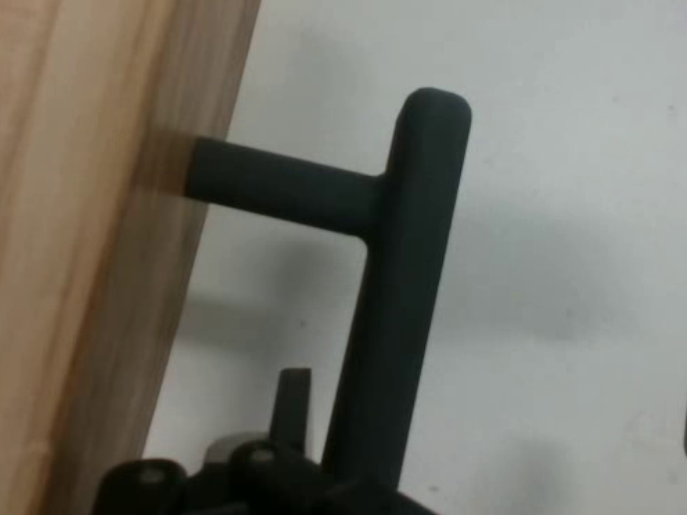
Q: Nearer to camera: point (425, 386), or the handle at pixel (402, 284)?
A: The handle at pixel (402, 284)
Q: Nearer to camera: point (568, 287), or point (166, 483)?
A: Point (166, 483)
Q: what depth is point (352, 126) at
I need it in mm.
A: 254 mm
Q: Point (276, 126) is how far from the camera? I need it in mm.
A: 251 mm
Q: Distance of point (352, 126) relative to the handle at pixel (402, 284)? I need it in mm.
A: 103 mm
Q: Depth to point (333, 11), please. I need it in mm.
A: 258 mm
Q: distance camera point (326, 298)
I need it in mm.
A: 246 mm
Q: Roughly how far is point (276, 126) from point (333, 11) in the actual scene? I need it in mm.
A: 41 mm
